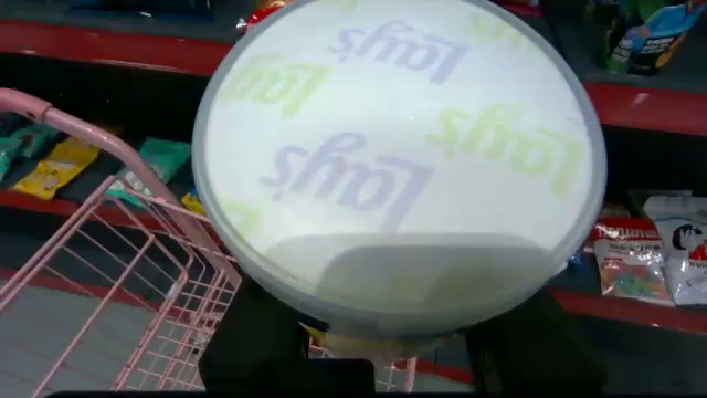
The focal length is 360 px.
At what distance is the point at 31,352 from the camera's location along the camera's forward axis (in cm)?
114.7

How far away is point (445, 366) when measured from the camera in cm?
98.0

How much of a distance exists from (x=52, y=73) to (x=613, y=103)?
45.80 inches

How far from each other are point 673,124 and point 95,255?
1444mm

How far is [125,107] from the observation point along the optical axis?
0.920 m

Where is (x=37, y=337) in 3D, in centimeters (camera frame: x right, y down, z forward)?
(-105.5, 43.3, 118.7)

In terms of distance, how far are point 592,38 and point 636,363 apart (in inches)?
37.97

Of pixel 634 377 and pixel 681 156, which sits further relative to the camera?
pixel 634 377

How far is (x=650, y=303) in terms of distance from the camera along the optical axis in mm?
668

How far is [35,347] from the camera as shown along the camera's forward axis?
3.843 feet

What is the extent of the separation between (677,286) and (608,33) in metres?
0.544

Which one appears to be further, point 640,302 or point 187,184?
point 187,184

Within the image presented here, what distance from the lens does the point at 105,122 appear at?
37.94 inches

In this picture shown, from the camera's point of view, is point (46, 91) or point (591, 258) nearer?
point (591, 258)

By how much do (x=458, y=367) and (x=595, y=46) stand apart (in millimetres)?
834

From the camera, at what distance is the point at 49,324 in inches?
47.62

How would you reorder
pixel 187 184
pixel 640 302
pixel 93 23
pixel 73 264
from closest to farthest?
pixel 93 23
pixel 640 302
pixel 187 184
pixel 73 264

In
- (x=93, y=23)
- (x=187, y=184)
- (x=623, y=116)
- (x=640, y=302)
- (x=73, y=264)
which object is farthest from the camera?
(x=73, y=264)

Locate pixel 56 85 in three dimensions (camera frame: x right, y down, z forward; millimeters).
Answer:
(-761, -310, 908)

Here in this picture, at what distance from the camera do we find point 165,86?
2.798 ft

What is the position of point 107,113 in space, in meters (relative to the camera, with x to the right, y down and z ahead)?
(-0.655, -0.248, 0.942)

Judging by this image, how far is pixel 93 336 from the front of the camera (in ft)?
3.547

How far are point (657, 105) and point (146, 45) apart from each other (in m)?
0.615
